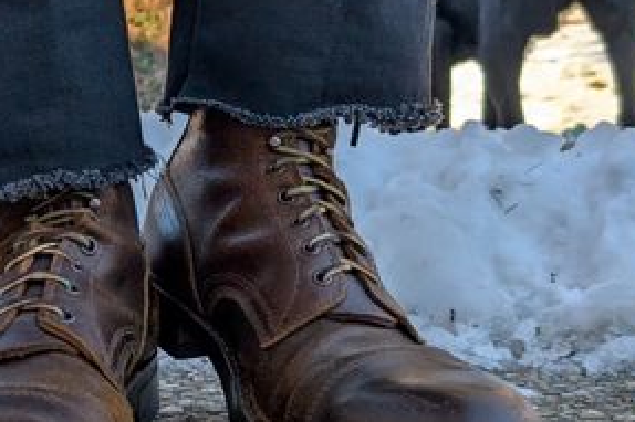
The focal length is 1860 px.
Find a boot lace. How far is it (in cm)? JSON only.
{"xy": [324, 202], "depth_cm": 82.3}
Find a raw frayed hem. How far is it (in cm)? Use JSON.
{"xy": [25, 188], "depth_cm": 77.0}
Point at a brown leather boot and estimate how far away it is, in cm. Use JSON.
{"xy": [326, 339], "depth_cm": 78.0}
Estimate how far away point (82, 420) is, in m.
0.71
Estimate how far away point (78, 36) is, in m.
0.77
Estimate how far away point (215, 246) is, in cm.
83.4
